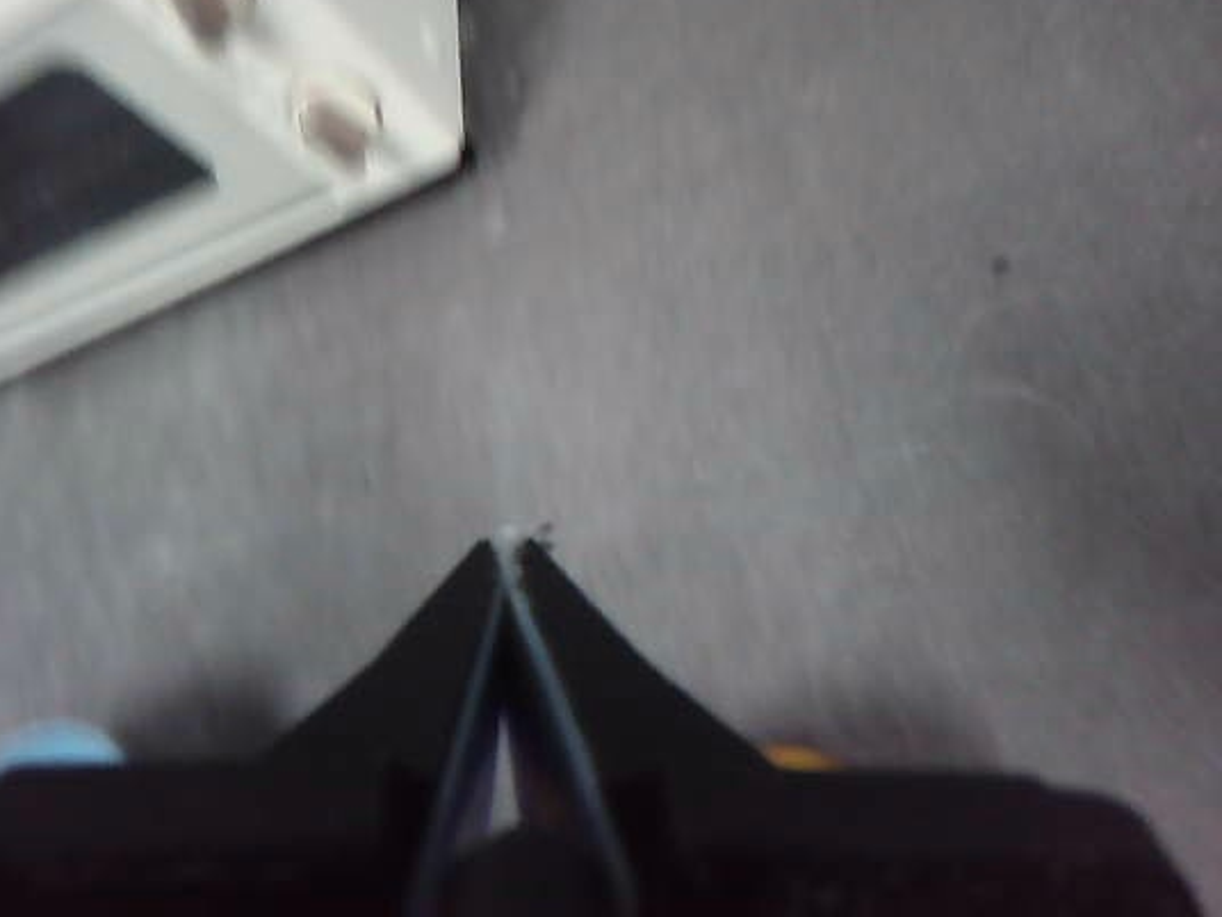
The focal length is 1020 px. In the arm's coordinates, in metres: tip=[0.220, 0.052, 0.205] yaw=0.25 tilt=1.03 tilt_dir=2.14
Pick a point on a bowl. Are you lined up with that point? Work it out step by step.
Bowl: at (51, 744)
Spot straight below the gripper: (834, 814)
Offset right in the image ≈ -0.265 m
Offset up in the image ≈ 0.037 m
Image right, in the arm's axes = (cos(yaw), sin(yaw)) = (cos(0.25), sin(0.25)) = (0.969, 0.247)
Image up, in the arm's axes = (-sin(yaw), cos(yaw)) = (-0.247, 0.969)
Move = offset right · image right + offset up · image up = -0.265 · (0.969, 0.247) + 0.037 · (-0.247, 0.969) = (-0.266, -0.030) m
Target = tip + move = (0.220, 0.052) + (-0.266, -0.030) = (-0.046, 0.022) m
Length of the move = √((-0.266)² + (-0.030)²) = 0.268 m
Lined up (within 0.02 m)? 0.268 ≥ 0.02, so no
